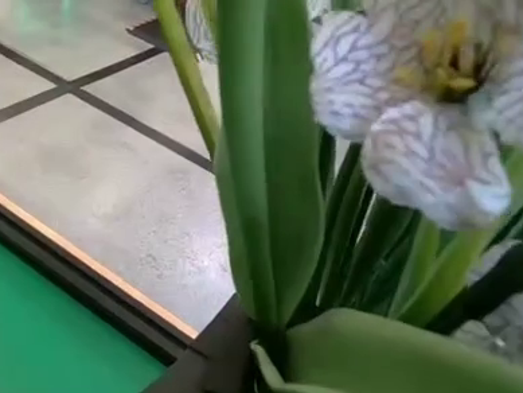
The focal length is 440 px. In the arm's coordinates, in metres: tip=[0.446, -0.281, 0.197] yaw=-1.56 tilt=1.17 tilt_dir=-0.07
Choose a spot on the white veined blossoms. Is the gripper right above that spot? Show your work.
White veined blossoms: at (436, 108)
Spot straight below the gripper: (262, 315)
Offset right in the picture ≈ 0.017 m
Offset up in the picture ≈ 0.005 m
Picture right, in the arm's axes = (cos(yaw), sin(yaw)) = (cos(-1.56), sin(-1.56)) = (0.011, -1.000)
Picture up, in the arm's axes = (-sin(yaw), cos(yaw)) = (1.000, 0.011)
Move = offset right × picture right + offset up × picture up = 0.017 × (0.011, -1.000) + 0.005 × (1.000, 0.011) = (0.005, -0.017) m
Goal = tip + move = (0.446, -0.281) + (0.005, -0.017) = (0.451, -0.298) m
Distance to move = √(0.005² + (-0.017)²) = 0.018 m
Lined up (within 0.02 m)? 0.018 < 0.02, so yes
